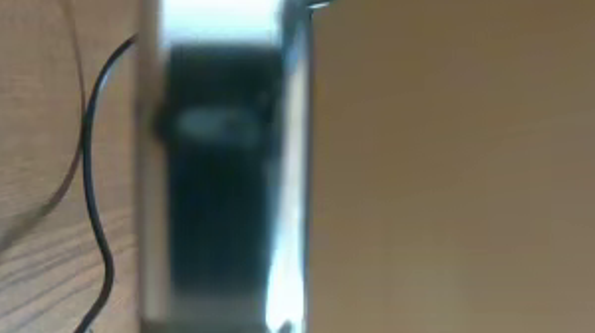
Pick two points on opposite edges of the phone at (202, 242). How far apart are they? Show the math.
Real size ≈ 1.5 cm
Edge pixels: (139, 242), (304, 242)
Apparent size = 304 − 139 = 165 px
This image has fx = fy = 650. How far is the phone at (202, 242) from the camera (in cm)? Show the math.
Distance = focal length × real size / apparent size = 650 × 1.5 / 165 = 5.9 cm
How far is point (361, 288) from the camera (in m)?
0.974
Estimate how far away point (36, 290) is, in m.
0.302
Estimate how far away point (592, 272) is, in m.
0.898
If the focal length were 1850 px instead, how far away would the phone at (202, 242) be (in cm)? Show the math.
Distance = focal length × real size / apparent size = 1850 × 1.5 / 165 = 16.8 cm
